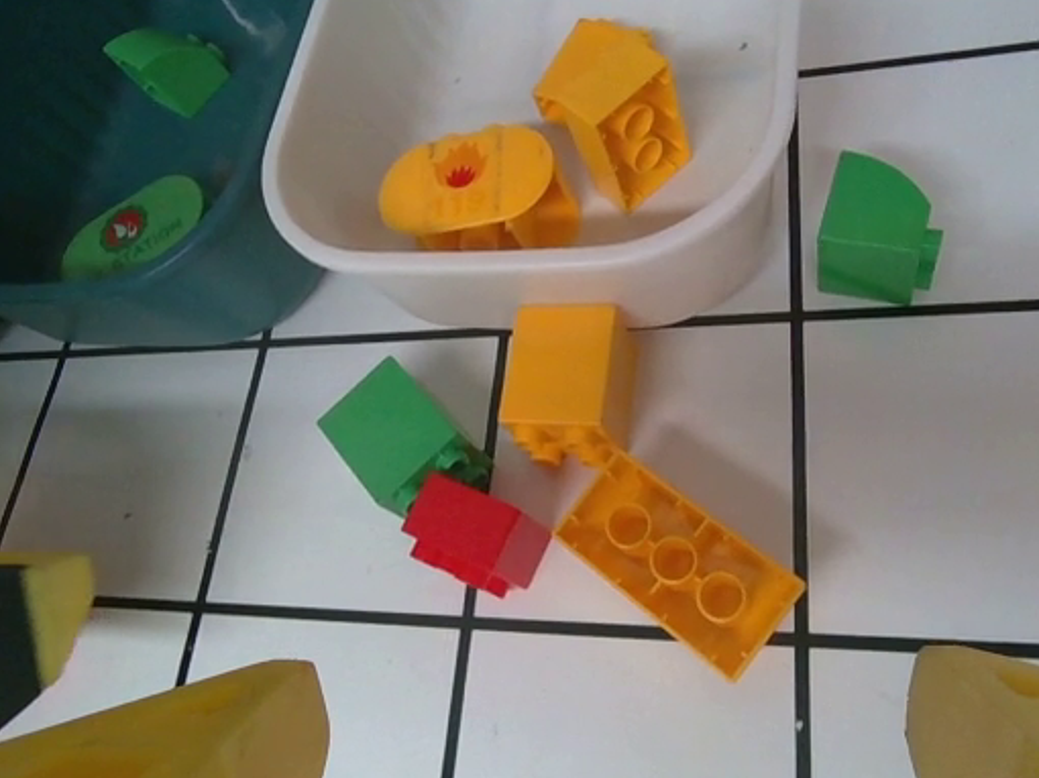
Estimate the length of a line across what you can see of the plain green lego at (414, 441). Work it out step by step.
True size ~ 3.2 cm
Edges: (364, 488), (445, 414)
Size in the image = sqrt((445 - 364)**2 + (488 - 414)**2) = 110 px
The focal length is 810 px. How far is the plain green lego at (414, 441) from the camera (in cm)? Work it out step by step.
Distance = focal length * true size / size in the image = 810 * 3.2 / 110 = 23.6 cm
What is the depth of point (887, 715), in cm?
20.8
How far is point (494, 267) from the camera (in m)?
0.215
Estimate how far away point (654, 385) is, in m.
0.261
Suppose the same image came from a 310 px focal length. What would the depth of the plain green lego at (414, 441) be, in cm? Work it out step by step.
Distance = focal length * true size / size in the image = 310 * 3.2 / 110 = 9.0 cm
